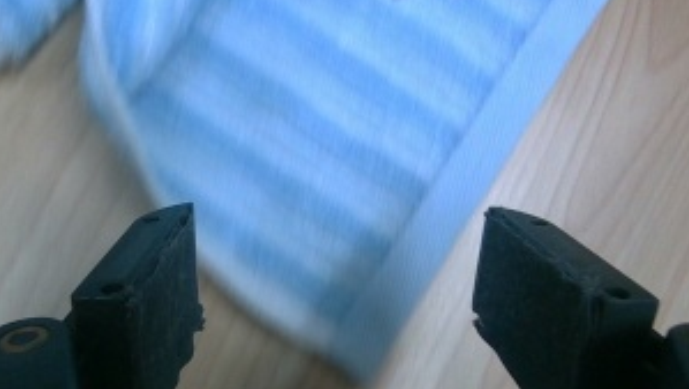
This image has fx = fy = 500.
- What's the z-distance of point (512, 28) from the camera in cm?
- 15.7 centimeters
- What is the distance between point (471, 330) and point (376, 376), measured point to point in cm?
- 2.9 centimeters
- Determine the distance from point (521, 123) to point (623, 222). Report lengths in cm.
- 4.1 centimeters
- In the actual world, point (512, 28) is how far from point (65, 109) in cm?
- 13.0 centimeters
